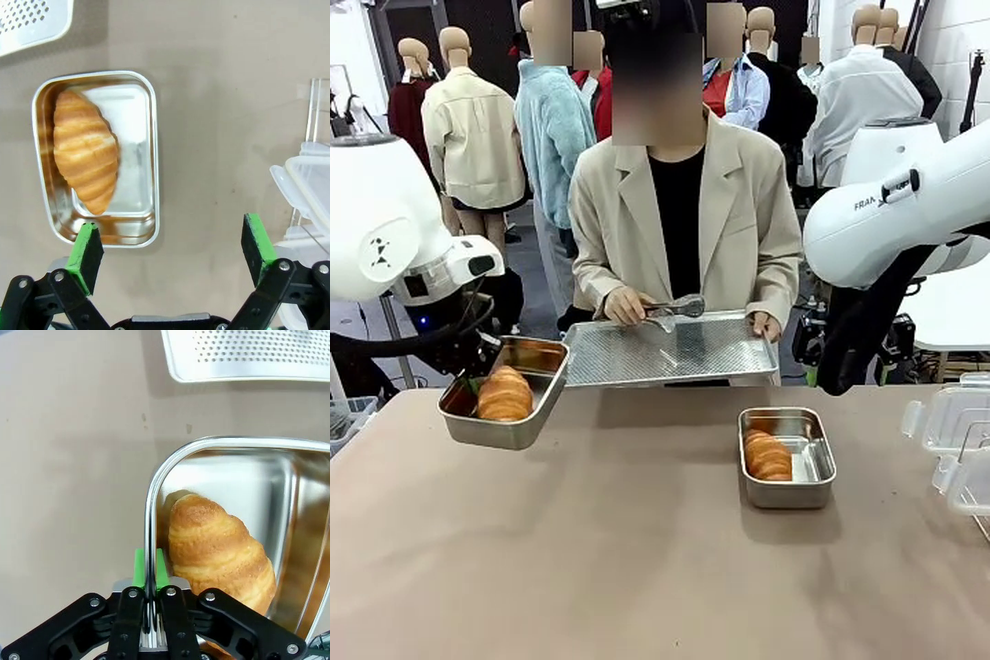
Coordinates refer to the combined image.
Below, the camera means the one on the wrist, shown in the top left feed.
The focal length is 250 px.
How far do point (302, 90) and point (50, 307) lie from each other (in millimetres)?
316

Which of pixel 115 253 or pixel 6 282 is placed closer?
pixel 115 253

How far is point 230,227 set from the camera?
1.006 feet

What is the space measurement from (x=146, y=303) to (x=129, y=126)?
266 mm

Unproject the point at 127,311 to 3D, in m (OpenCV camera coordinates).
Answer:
(-0.064, 0.239, 0.357)

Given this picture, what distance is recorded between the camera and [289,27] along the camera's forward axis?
246mm

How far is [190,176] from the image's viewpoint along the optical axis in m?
0.296

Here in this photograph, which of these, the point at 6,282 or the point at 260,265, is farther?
the point at 6,282

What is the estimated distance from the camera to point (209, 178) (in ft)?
0.968

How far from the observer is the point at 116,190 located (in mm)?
308

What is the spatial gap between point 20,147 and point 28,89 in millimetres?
79

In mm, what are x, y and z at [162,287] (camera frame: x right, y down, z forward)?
(-5, 179, 336)

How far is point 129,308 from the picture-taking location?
355 millimetres

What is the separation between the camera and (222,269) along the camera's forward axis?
0.321m

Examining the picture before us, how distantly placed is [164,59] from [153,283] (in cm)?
30.2

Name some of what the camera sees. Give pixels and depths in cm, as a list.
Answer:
- roll [86, 152]: 25.4 cm

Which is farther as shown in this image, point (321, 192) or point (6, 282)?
point (6, 282)

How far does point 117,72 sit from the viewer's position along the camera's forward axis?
0.258 meters
